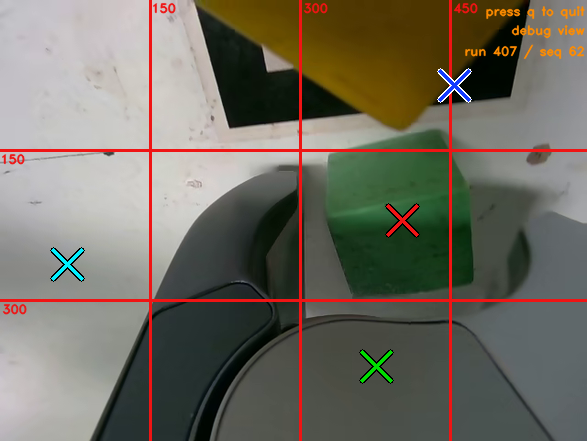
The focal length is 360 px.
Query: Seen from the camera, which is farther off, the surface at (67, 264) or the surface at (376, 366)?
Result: The surface at (67, 264)
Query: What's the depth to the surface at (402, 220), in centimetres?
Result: 10.4cm
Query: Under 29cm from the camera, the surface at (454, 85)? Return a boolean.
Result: True
